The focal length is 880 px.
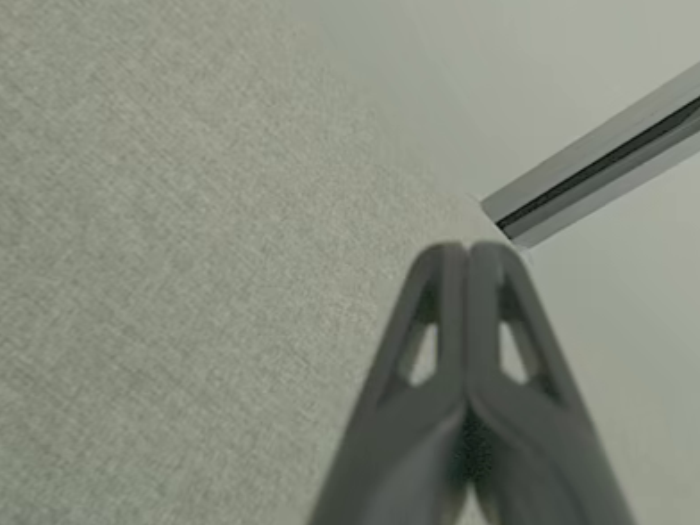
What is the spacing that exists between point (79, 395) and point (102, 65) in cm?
11.7

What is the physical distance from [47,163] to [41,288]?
0.133ft

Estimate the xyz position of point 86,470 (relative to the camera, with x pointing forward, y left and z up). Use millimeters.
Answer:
(205, 58, -47)

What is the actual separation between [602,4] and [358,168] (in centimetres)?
45.0

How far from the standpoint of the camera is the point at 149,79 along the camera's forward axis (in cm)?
29.8

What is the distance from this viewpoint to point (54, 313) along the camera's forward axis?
8.67 inches

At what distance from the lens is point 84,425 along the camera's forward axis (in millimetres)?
211

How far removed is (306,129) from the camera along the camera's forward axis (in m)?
0.361

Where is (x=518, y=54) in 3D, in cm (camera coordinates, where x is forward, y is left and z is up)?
(77.0, -15.3, 19.0)

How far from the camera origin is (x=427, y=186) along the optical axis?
421 millimetres

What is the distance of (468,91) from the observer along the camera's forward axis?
0.801 meters

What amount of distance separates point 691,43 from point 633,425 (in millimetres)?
407

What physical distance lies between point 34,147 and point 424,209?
0.197 m

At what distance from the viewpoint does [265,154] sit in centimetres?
32.7

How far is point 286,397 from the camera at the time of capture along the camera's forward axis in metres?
0.263

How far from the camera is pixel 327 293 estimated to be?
307 mm

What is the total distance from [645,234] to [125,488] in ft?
2.380

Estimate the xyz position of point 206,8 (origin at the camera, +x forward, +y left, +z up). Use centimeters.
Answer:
(35.4, 5.5, 10.1)

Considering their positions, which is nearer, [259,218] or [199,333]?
[199,333]
